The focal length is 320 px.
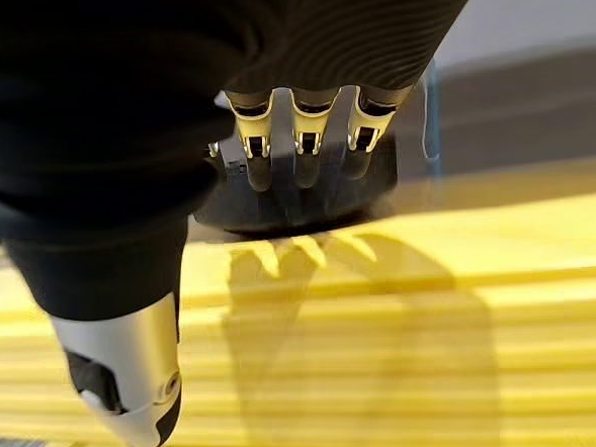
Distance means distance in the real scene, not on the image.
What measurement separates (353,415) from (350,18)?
0.401 ft

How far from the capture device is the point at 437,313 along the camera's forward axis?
0.103 m

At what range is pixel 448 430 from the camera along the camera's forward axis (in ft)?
0.355

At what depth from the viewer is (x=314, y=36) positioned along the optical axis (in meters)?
0.076

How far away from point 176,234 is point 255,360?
0.073m

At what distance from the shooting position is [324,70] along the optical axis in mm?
91

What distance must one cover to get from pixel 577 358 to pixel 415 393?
0.049 meters

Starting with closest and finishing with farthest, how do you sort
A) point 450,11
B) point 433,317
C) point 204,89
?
1. point 204,89
2. point 450,11
3. point 433,317

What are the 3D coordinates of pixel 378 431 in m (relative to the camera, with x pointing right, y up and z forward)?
(0.029, -0.075, 0.114)

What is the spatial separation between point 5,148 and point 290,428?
0.125 m

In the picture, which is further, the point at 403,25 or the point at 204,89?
the point at 403,25

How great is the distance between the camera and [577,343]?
9.5 cm

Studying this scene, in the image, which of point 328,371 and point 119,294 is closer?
point 119,294

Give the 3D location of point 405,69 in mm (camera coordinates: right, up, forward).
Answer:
(31, 45, 97)

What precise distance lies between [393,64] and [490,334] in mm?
86

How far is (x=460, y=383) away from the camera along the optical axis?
0.105 meters

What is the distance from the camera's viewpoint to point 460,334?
0.102m

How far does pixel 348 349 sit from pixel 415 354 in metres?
0.022

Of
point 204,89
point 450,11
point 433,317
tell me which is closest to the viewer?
point 204,89

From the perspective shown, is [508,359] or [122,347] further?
[508,359]

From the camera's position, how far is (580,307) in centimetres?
9.3

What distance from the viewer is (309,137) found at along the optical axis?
0.166 m

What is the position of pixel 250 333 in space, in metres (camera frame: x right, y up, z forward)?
(-0.018, -0.041, 0.118)
